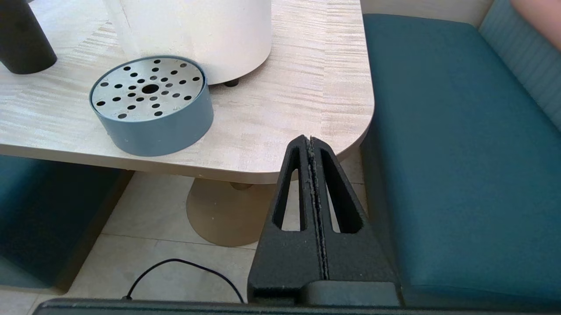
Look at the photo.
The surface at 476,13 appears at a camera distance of 118.7cm.
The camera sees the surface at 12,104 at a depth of 35.0cm.
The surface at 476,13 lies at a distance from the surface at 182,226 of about 147.4cm.
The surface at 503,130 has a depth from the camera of 74.5cm.
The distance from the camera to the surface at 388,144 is 72.9cm.
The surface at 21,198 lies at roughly 64.9cm from the camera.
